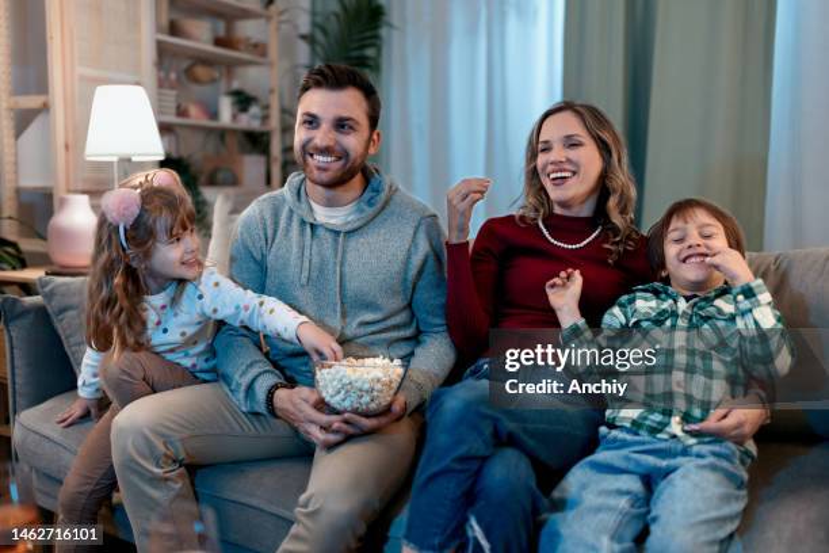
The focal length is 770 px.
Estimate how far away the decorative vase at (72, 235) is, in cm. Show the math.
Endpoints: (75, 193), (66, 268)
Actual size ≈ 25.2 cm
Size in pixels = sqrt((75 - 66)^2 + (268 - 193)^2) = 76 px
Distance = focal length * actual size / size in pixels = 770 * 25.2 / 76 = 255.3 cm
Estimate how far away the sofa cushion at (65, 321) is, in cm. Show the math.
Endpoints: (77, 276), (75, 374)
Actual size ≈ 23.2 cm
Size in pixels = sqrt((77 - 75)^2 + (374 - 276)^2) = 98 px
Distance = focal length * actual size / size in pixels = 770 * 23.2 / 98 = 182.3 cm
